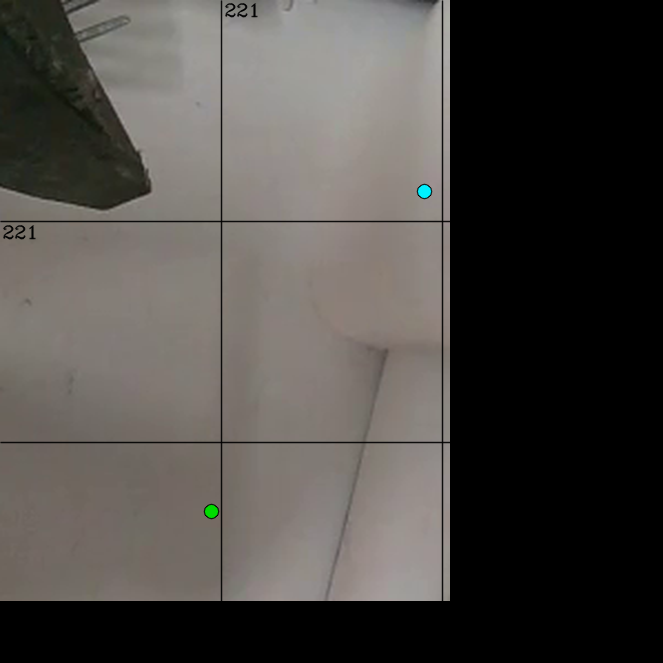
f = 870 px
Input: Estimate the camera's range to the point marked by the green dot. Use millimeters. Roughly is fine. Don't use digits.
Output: One hundred seventy-nine millimetres.
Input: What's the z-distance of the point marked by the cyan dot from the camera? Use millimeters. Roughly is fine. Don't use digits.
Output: One hundred sixty-eight millimetres.
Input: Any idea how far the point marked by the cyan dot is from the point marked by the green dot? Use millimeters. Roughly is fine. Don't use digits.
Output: Seventy-seven millimetres.
